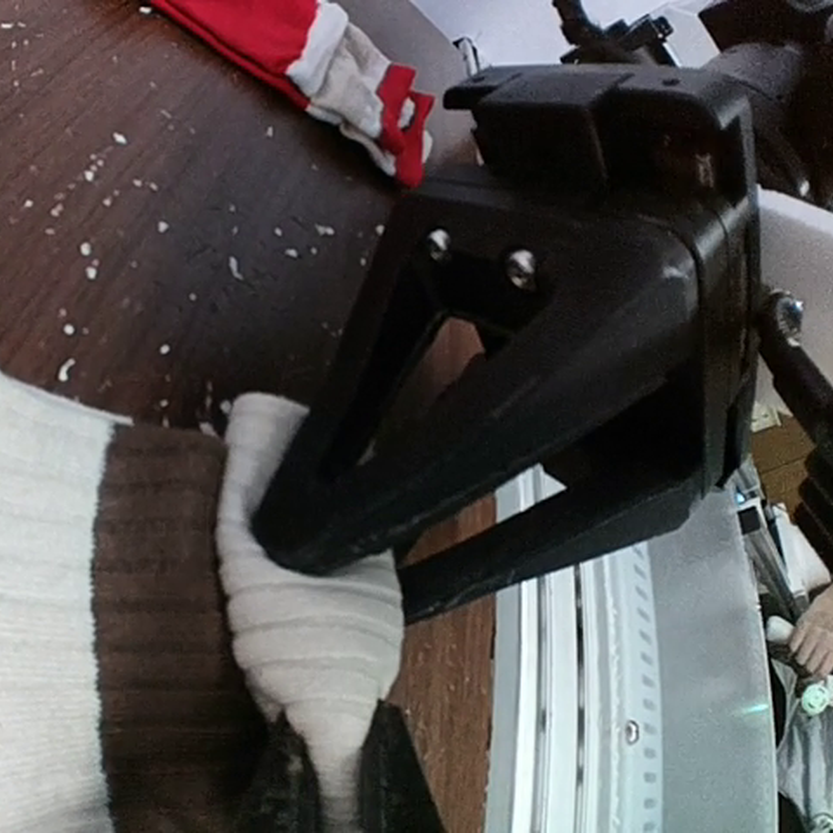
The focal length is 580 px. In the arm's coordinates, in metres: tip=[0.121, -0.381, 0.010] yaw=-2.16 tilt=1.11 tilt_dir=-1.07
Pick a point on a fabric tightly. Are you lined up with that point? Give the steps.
Fabric tightly: pixel (327, 787)
Where the gripper would land if it went straight down: (289, 729)
Error right in the image: about -0.014 m, ignoring height (the point only appears right of the landing spot because of the viewpoint)
Error up in the image: about -0.008 m
Image right, in the arm's axes = (cos(yaw), sin(yaw)) = (cos(-2.16), sin(-2.16)) = (-0.556, -0.831)
Image up, in the arm's axes = (-sin(yaw), cos(yaw)) = (0.831, -0.556)
Move = error right * image right + error up * image up = -0.014 * (-0.556, -0.831) + (-0.008) * (0.831, -0.556) = (0.001, 0.016) m
Target = tip + move = (0.121, -0.381) + (0.001, 0.016) = (0.122, -0.365) m
Distance to move = sqrt(0.001^2 + 0.016^2) = 0.016 m
Lined up (within 0.02 m)? 0.016 < 0.02, so yes
